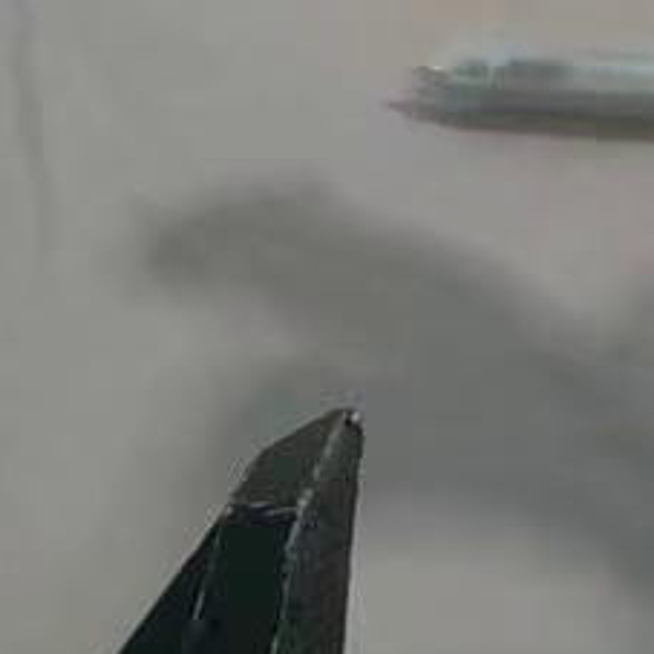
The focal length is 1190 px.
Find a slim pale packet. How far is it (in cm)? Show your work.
Location: (620, 90)
Edge pixels: (625, 122), (630, 53)
Apparent span = √((630 − 625)² + (122 − 53)²) = 69 px
Real span ≈ 2.4 cm
Distance = focal length × real span ÷ apparent span = 1190 × 2.4 ÷ 69 = 41.4 cm
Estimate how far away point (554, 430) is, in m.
0.318
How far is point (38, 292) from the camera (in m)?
0.359
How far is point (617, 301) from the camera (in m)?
0.352
